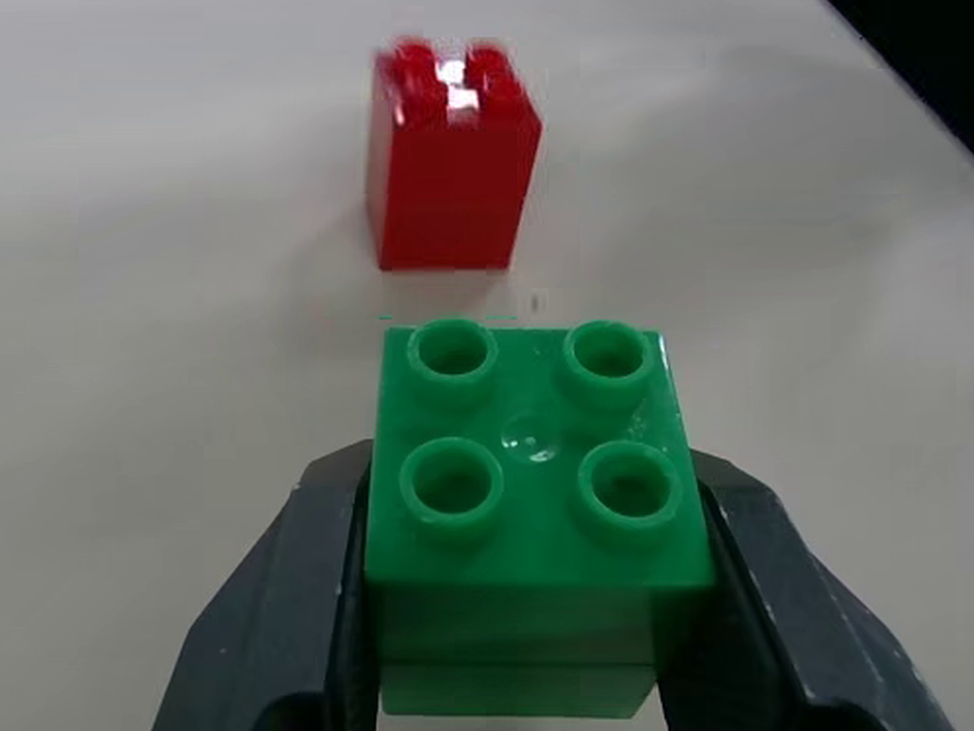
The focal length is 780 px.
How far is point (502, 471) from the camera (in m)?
0.075
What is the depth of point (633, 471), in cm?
7.4
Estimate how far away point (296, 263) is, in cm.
18.7
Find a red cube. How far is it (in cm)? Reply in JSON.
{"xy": [457, 128], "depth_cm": 16.8}
